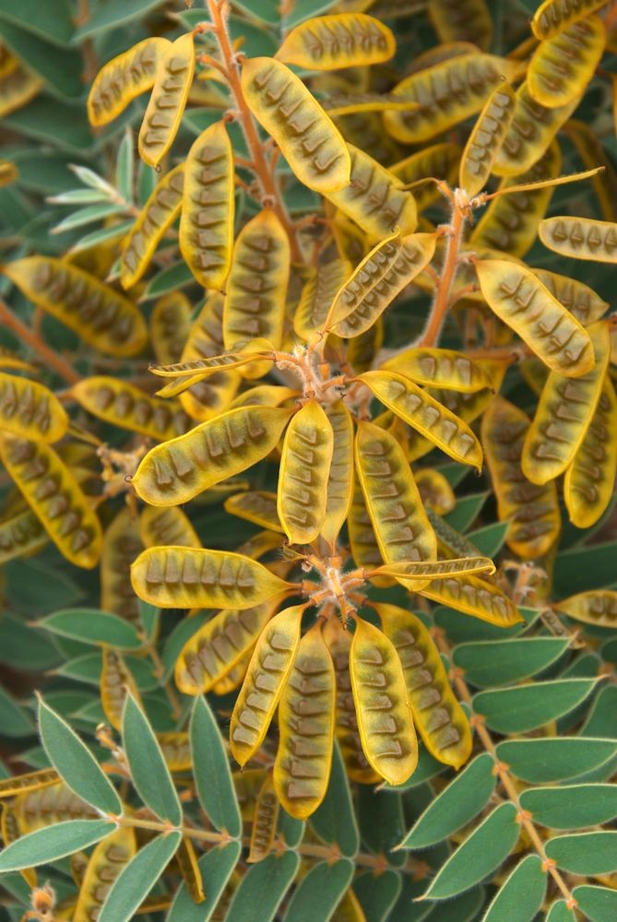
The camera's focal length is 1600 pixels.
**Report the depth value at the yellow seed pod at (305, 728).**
0.399 m.

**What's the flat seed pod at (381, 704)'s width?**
0.012 m.

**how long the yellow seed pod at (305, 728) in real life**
0.049 m.

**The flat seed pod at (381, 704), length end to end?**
0.040 m.

